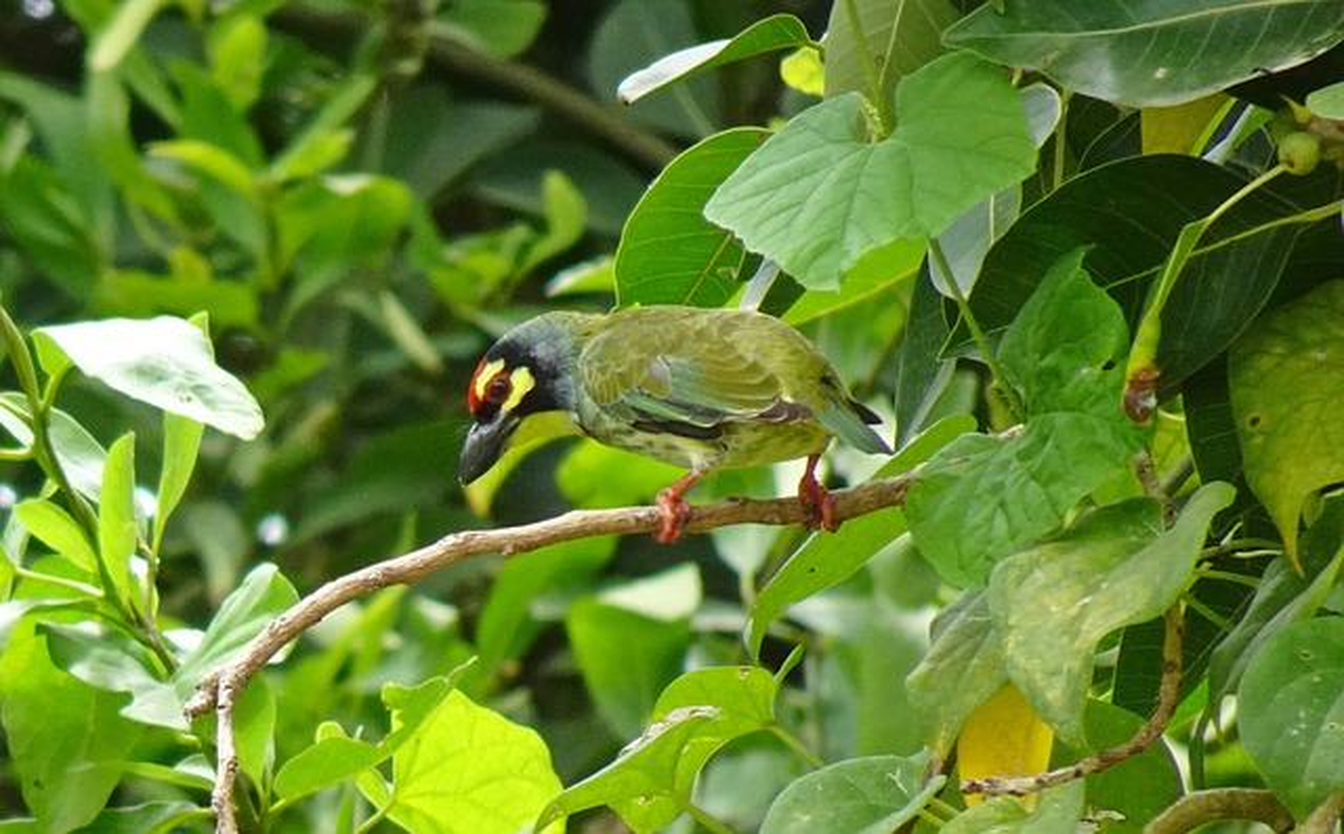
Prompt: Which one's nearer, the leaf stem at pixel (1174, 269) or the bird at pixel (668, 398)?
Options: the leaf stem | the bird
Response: the leaf stem

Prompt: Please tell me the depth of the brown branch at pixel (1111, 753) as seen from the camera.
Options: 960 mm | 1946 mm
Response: 960 mm

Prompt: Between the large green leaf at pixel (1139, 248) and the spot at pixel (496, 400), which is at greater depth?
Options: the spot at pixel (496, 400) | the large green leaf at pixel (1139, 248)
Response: the spot at pixel (496, 400)

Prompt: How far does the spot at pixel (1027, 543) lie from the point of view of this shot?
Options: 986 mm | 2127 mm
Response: 986 mm

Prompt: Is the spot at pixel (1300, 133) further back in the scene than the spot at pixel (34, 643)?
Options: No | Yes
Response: No

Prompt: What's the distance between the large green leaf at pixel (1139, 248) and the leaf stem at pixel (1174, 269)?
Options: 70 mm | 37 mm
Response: 70 mm

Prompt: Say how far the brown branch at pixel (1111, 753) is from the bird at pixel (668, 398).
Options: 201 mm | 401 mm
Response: 401 mm

